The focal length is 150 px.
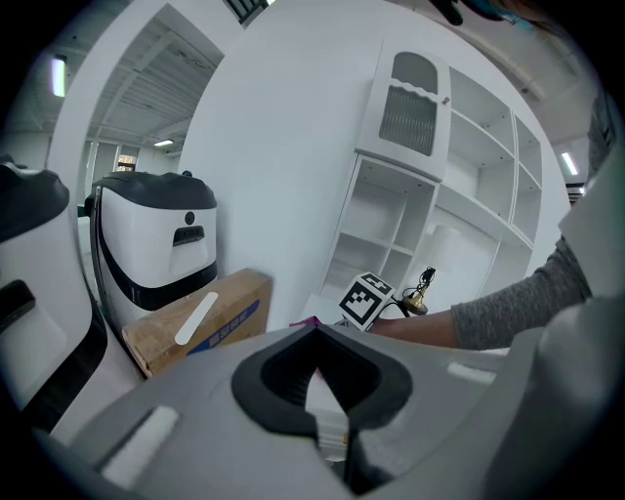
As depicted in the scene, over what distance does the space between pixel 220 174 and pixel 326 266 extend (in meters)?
0.874

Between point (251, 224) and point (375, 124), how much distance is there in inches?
29.09

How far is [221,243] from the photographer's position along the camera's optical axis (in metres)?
0.864

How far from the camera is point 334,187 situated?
662 mm

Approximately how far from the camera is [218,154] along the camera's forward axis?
2.465 ft

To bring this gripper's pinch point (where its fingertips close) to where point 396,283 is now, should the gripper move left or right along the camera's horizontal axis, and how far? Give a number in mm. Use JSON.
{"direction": "right", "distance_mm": 292}

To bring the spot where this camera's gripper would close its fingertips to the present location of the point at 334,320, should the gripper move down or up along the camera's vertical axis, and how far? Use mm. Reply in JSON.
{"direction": "down", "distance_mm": 155}

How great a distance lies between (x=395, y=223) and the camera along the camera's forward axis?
0.636 meters

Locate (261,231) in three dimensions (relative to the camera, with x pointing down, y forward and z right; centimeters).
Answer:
(-10.9, 78.8, -29.1)

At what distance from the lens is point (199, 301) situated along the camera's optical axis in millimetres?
407

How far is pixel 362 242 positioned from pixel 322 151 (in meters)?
0.486

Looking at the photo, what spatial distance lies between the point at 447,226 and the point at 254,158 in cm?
108.4

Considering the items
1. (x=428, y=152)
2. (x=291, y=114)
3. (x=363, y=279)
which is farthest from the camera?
(x=291, y=114)

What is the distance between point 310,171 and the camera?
2.195 feet

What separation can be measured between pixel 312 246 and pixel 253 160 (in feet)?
1.922

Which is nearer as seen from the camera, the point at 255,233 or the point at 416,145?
the point at 416,145

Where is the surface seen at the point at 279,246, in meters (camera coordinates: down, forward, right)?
(-0.027, 0.782, -0.183)

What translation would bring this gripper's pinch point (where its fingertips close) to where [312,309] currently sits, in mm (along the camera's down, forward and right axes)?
(127, 332, -13)

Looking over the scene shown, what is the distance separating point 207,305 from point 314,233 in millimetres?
546

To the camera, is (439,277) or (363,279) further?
(439,277)

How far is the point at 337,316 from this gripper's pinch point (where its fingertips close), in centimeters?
36.5

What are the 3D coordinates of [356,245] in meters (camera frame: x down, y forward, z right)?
(-0.029, 0.699, 0.210)

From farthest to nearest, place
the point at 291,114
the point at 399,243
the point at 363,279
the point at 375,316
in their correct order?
the point at 291,114 → the point at 399,243 → the point at 363,279 → the point at 375,316

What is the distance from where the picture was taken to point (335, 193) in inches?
26.29

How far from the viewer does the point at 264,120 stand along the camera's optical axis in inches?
25.68

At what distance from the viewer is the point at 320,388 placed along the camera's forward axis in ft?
0.689

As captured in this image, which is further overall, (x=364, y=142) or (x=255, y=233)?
(x=255, y=233)
